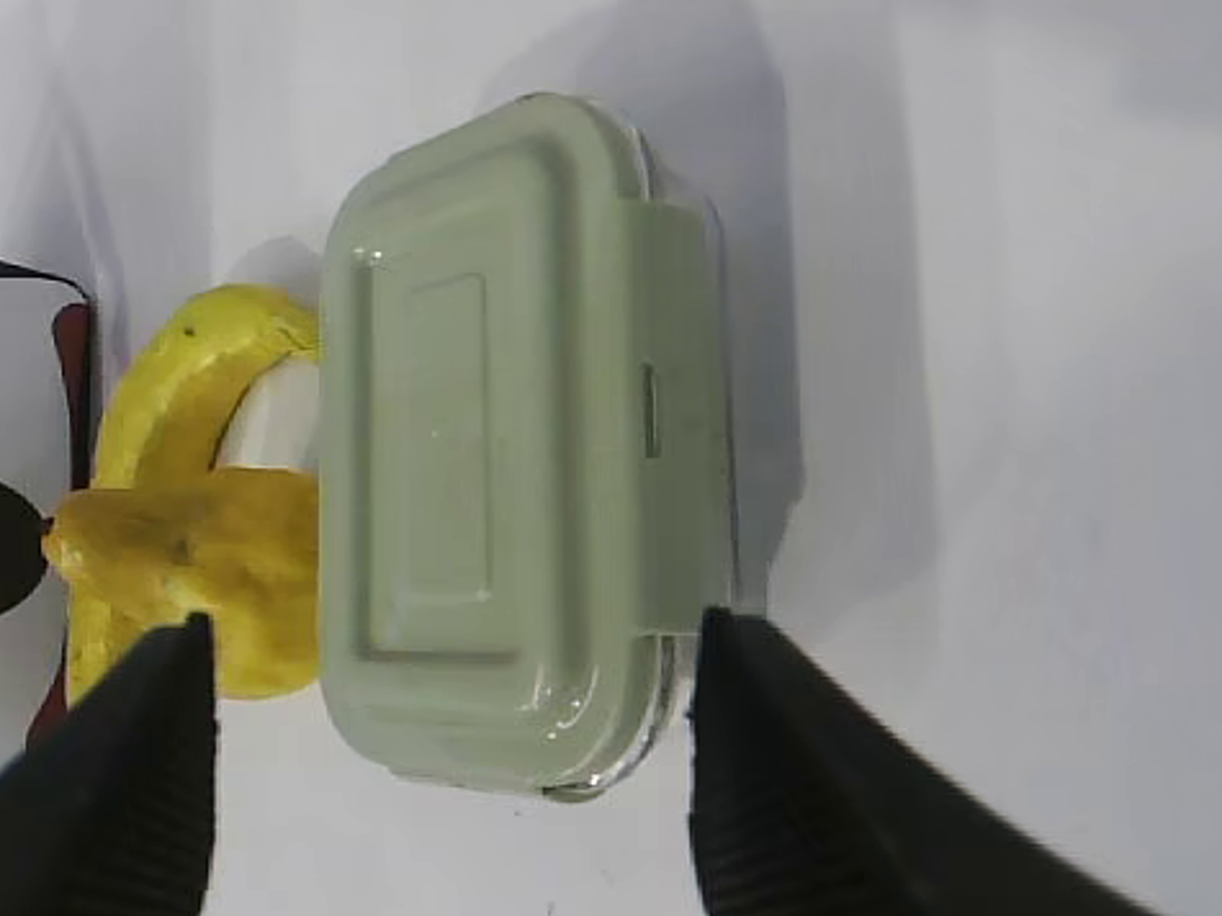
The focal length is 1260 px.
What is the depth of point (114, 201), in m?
0.527
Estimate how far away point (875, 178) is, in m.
0.262
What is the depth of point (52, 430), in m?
0.496
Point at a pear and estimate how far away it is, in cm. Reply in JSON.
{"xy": [212, 557], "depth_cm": 33.8}
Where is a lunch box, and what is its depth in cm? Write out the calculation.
Pixel: (508, 425)
Opposite edges: (519, 101), (531, 796)
Size in the image = sqrt((531 - 519)^2 + (796 - 101)^2) = 695 px
Physical size: about 14.0 cm
Depth = focal length * physical size / size in the image = 1260 * 14.0 / 695 = 25.4 cm
